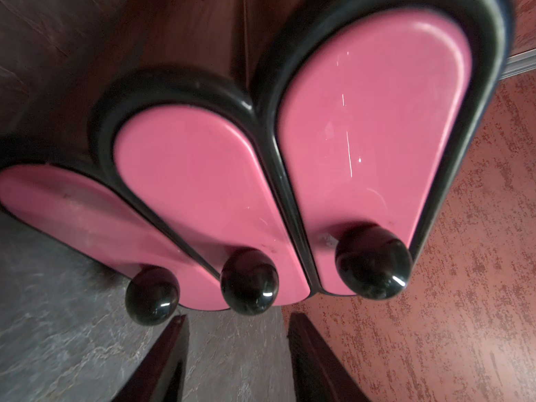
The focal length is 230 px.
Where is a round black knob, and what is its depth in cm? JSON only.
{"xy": [374, 257], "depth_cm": 9.8}
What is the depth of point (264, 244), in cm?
11.9
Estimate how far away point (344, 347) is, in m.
0.610
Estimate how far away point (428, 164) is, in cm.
7.8
